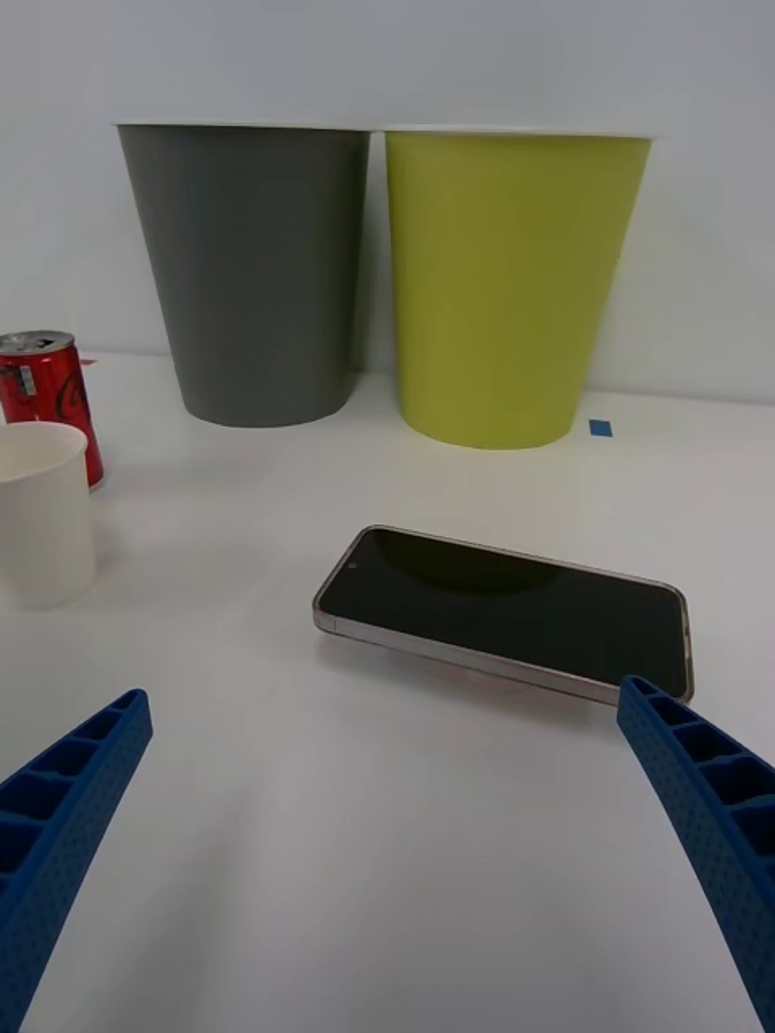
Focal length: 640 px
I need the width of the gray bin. approx. 165 mm
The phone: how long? approx. 161 mm
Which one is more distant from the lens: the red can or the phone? the red can
